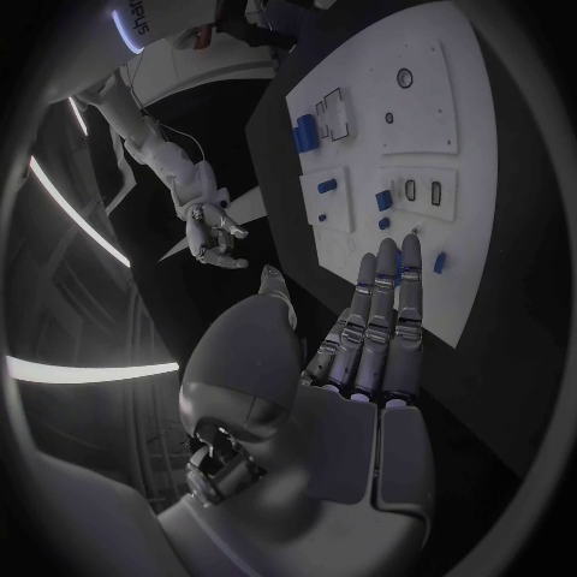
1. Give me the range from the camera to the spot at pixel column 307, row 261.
0.547 metres.
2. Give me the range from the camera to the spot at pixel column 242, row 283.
1.148 metres.
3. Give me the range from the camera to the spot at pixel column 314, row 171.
0.330 metres.
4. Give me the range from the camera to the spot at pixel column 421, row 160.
0.143 metres.
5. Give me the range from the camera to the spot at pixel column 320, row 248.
0.446 metres.
